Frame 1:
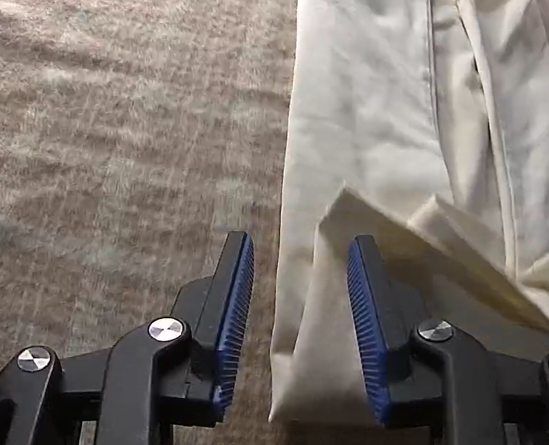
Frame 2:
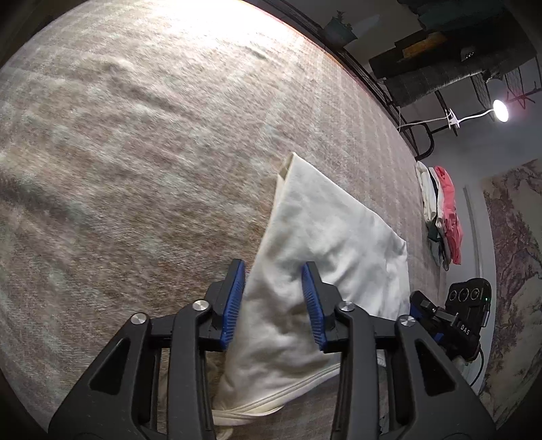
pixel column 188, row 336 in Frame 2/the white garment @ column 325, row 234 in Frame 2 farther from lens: white garment @ column 325, row 234 in Frame 2
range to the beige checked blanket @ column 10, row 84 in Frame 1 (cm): 18.1
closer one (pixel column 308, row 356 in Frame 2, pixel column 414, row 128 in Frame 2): pixel column 308, row 356 in Frame 2
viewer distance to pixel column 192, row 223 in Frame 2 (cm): 11.7
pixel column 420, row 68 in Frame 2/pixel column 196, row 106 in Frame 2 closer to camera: pixel column 196, row 106 in Frame 2
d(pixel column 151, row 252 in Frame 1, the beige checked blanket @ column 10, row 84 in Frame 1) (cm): 11.1
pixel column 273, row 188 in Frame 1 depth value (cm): 19.8
